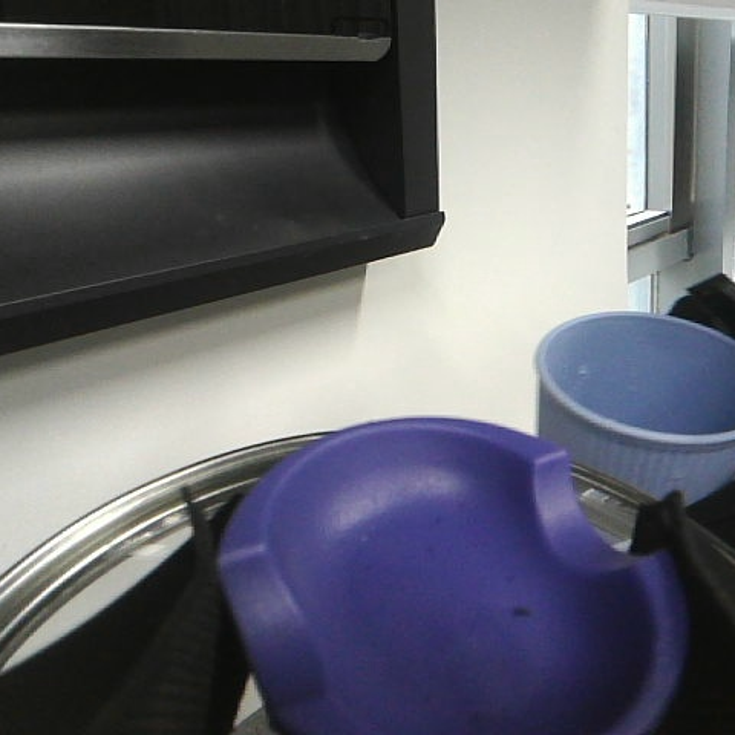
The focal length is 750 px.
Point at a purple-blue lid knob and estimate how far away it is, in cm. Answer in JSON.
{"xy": [455, 582], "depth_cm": 9.9}
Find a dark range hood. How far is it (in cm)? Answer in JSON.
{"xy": [161, 155], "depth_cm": 40.0}
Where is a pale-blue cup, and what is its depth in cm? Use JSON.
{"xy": [651, 400], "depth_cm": 31.4}
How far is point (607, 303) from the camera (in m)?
0.820
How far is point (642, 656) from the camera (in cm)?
8.7
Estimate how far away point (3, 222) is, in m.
0.334
